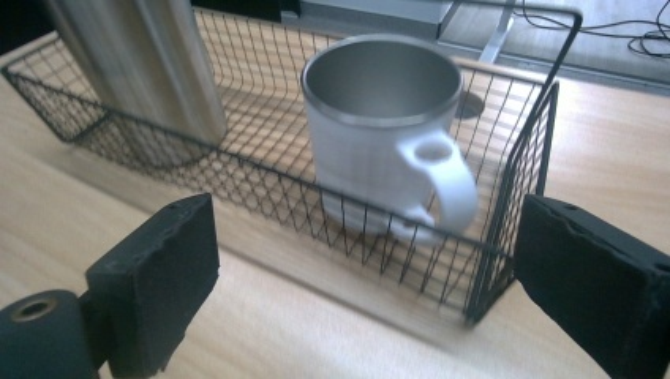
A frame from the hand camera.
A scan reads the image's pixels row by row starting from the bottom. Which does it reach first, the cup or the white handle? The white handle
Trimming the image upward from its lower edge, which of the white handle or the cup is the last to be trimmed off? The cup
